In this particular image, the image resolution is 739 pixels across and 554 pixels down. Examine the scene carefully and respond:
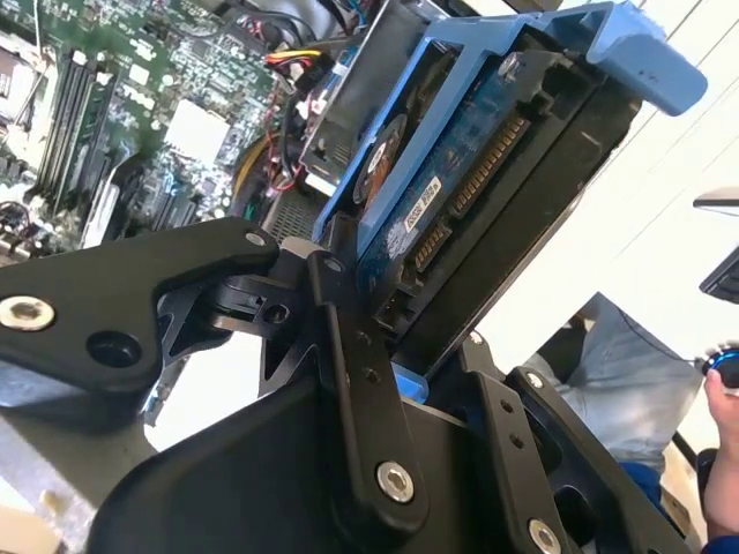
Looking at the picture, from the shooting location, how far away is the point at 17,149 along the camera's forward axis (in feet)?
1.37

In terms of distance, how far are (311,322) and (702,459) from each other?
3.602 ft

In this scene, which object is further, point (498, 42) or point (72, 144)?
point (72, 144)

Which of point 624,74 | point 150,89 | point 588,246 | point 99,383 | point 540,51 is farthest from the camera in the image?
point 588,246

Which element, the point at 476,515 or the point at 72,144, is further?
the point at 72,144

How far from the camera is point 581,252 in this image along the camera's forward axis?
513mm

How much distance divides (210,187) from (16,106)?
0.17 m

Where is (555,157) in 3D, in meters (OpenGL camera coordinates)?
(0.039, 0.024, -0.095)

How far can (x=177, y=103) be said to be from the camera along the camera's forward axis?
0.40 m

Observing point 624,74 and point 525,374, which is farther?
point 525,374

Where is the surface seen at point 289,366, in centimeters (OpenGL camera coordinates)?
(-1.7, -2.0, -10.1)

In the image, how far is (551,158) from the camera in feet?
0.31

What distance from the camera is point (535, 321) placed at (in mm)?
563

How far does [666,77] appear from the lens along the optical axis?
0.08 metres

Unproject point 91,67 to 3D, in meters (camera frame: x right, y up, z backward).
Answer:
(-0.232, 0.174, -0.381)

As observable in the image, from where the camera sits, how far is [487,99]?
0.356 feet

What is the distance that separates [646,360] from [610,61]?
40.30 inches

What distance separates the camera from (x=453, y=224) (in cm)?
10.7

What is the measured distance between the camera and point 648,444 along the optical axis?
95.3cm

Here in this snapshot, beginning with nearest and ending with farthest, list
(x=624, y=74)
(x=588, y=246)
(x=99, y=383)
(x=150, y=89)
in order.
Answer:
(x=99, y=383), (x=624, y=74), (x=150, y=89), (x=588, y=246)

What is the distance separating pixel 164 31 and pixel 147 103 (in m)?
0.06

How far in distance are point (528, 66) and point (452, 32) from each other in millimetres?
65

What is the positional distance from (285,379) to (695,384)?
43.56 inches
